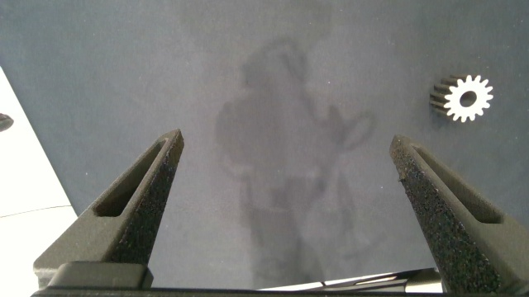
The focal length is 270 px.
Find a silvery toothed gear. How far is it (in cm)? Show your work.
Location: (459, 96)
Opposite edges: (461, 75), (461, 121)
Size in the image = 121 - 75 = 46 px
Actual size ≈ 4.2 cm
Distance from the camera = focal length × actual size / size in the image = 270 × 4.2 / 46 = 24.7 cm
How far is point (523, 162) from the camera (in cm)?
28.6
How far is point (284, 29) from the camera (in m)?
0.251
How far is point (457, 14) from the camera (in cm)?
24.3
